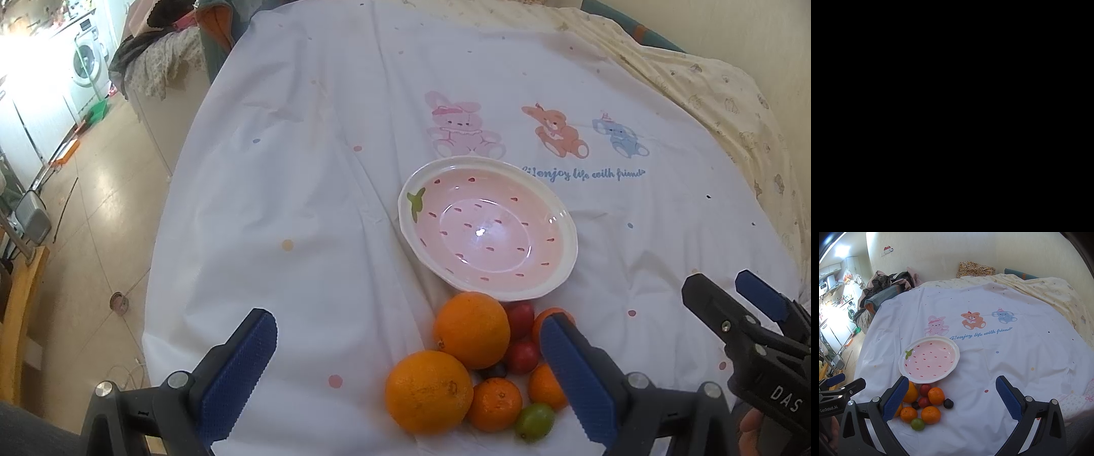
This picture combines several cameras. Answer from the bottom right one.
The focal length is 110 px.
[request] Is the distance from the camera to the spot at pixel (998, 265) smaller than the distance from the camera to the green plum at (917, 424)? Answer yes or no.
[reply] No
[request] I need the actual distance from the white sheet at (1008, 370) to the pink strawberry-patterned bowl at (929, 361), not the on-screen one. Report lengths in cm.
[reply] 24.5 cm
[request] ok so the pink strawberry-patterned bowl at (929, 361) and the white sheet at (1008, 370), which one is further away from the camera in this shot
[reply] The pink strawberry-patterned bowl
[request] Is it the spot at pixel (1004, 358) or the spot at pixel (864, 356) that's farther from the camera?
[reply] The spot at pixel (864, 356)
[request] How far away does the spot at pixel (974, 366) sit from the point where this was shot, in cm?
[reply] 29.2 cm
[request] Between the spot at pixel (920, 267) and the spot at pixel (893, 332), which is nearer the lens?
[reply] The spot at pixel (893, 332)
